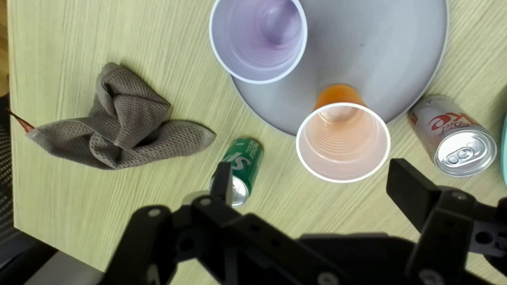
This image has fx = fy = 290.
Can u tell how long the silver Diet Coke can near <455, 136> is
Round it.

4 inches

